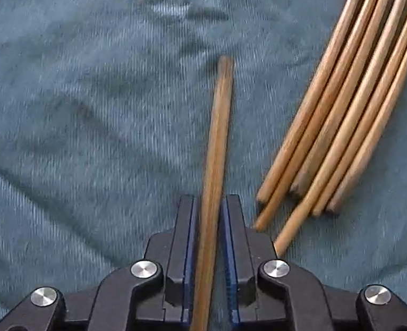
[request] Distance, the blue cloth seen at (53, 3) to the single chopstick seen at (217, 146)?
[reply] 10.9 cm
[request] From this vantage point, how far off is the blue cloth seen at (53, 3)?
[reply] 13.7 cm
[request] Let me know the depth of the single chopstick seen at (217, 146).
[reply] 13.5 cm
[request] Need the camera-distance difference: the surface at (59, 31) minus the surface at (249, 237).
[reply] 3.6 cm
[request] For this image, determine the depth of the surface at (161, 110).
[reply] 13.6 cm
[request] Depth reading at the surface at (51, 174)?
[reply] 12.4 cm
